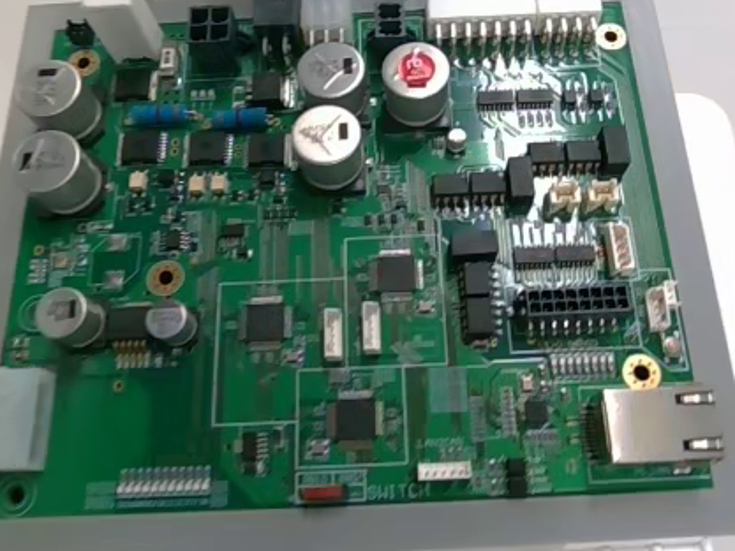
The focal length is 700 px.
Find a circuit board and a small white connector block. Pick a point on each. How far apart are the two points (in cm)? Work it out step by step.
Circuit board: at (494, 284), depth ≈ 17.5 cm
Small white connector block: at (118, 14), depth ≈ 18.2 cm
Offset across the image ≈ 12.1 cm
Depth offset = 18.2 - 17.5 = 0.7 cm
Distance = √(offset across the image² + depth offset²) = √(12.1² + 0.7²) = 12.1 cm
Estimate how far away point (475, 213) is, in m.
0.183
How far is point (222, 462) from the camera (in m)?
0.163
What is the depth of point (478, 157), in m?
0.189
